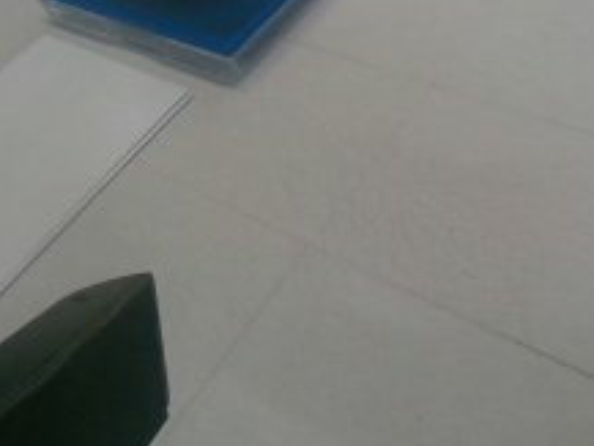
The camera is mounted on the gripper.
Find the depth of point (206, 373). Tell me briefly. Point (206, 373) appears at a camera distance of 20.1 cm.
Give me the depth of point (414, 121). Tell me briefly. The camera is separated from point (414, 121) by 24.2 cm.
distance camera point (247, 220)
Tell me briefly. The range from the camera to point (247, 220) is 23.5 cm.
